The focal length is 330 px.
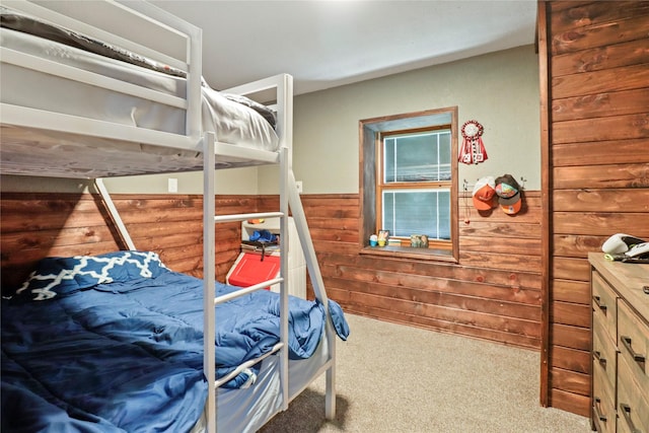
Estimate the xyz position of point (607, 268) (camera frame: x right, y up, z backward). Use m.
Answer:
(1.13, -0.21, -1.30)

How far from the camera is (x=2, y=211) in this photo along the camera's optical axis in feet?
6.62

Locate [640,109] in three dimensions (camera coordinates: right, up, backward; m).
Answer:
(1.51, 0.52, -1.57)

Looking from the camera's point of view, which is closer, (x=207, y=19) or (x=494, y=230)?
(x=207, y=19)

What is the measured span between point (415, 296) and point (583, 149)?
1.72 m

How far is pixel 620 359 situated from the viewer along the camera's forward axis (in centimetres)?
116

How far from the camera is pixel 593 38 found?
1.64 metres

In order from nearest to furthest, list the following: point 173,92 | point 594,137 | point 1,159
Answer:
point 173,92 < point 1,159 < point 594,137

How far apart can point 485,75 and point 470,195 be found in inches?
37.6

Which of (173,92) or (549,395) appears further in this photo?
(549,395)

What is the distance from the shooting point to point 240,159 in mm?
1356

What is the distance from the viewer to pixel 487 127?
2.61 m

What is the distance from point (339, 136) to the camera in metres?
3.29

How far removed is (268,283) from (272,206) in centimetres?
253

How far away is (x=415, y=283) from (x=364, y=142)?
1.40 metres

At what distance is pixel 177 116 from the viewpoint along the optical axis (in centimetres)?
103

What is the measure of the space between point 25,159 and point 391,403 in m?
2.08

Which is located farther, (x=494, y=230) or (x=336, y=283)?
(x=336, y=283)

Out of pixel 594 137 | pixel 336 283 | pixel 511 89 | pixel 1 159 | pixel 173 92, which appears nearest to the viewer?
pixel 173 92

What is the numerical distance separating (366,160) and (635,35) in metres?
1.99

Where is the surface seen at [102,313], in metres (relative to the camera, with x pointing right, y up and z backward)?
(-1.10, -0.48, -1.62)

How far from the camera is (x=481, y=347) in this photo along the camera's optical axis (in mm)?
2531

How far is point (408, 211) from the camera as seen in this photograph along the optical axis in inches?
128
